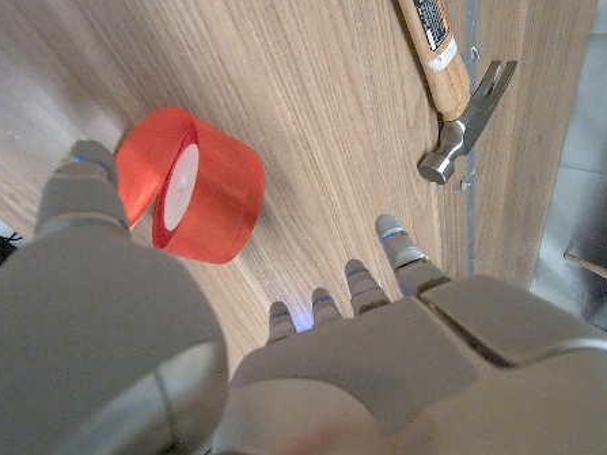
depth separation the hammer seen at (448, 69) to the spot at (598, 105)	23.9 centimeters.
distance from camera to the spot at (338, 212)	34.8 centimeters.
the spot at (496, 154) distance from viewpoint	48.8 centimeters.
